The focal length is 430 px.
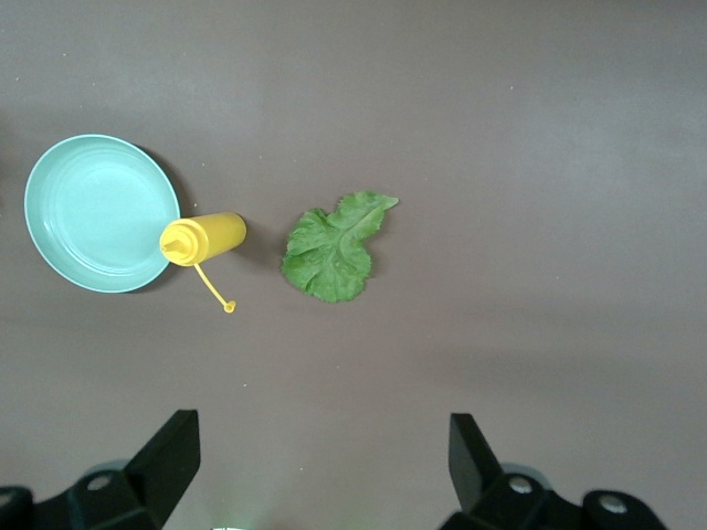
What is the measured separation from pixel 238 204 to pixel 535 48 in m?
0.407

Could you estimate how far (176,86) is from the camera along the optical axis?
1.714 feet

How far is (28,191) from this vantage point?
0.528m

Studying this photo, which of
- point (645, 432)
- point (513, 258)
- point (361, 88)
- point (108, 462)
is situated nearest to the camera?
point (361, 88)

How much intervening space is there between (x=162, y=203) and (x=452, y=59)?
399 mm

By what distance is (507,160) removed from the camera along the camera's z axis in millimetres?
525

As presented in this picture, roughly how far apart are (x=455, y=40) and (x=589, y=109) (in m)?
0.181

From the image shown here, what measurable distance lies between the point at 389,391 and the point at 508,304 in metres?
0.200

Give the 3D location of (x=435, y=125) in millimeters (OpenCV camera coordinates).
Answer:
(97, -173, 520)

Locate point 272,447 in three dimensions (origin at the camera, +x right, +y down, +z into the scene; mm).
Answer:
(-122, 263, 618)

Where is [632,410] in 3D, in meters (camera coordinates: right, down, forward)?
(0.381, 0.198, 0.585)

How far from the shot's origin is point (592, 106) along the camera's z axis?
0.509 m

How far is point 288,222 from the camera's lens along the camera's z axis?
55.1 centimetres

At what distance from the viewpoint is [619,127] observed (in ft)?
1.682

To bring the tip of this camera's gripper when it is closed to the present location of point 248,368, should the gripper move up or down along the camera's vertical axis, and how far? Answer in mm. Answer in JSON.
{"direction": "down", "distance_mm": 81}

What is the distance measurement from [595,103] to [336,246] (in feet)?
1.175

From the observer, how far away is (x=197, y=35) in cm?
51.0

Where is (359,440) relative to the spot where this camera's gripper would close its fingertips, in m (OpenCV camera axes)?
(0.015, 0.188, 0.446)

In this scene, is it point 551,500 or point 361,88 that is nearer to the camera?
point 551,500

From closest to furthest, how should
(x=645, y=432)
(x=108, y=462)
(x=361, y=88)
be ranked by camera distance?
(x=361, y=88), (x=645, y=432), (x=108, y=462)

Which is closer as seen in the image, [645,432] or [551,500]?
[551,500]

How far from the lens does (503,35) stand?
0.497 m

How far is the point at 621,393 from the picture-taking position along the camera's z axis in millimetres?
580

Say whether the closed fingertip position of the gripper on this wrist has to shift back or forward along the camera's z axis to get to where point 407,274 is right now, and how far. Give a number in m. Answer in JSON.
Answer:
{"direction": "forward", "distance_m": 0.395}

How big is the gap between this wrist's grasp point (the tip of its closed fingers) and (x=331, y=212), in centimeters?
40.4

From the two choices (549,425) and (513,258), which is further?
(549,425)

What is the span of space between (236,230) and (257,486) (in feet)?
1.277
